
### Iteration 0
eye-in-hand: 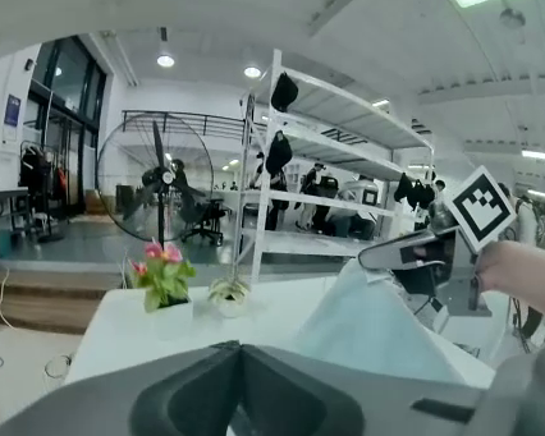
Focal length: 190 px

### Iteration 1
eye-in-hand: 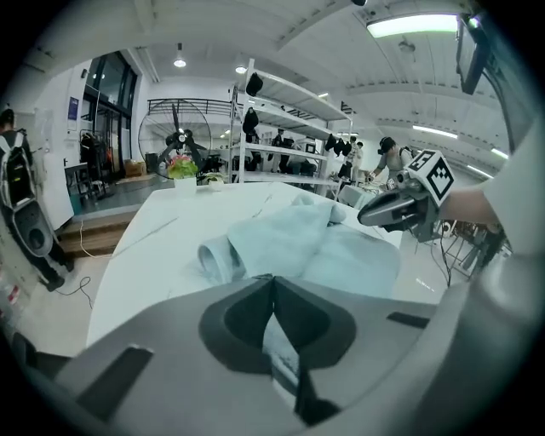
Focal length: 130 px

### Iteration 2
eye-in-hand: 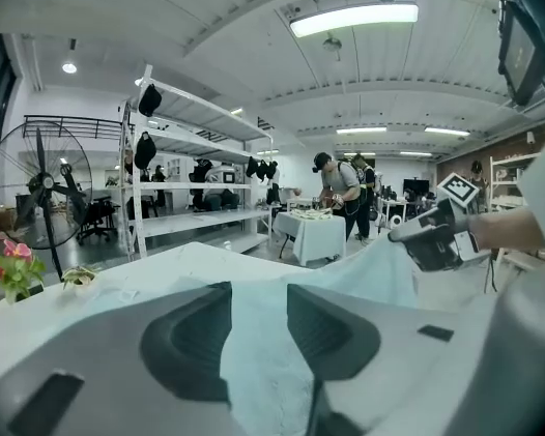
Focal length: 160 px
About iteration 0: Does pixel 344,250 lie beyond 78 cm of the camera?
yes
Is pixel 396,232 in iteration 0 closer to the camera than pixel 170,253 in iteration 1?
no
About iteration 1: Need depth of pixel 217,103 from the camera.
486 cm
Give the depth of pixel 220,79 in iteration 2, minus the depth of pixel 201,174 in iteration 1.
-65 cm
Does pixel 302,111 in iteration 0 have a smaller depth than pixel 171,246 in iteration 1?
no
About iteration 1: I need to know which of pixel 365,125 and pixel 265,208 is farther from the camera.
pixel 365,125
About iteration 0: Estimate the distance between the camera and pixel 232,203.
228 cm
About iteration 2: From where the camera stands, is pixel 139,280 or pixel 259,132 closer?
pixel 139,280
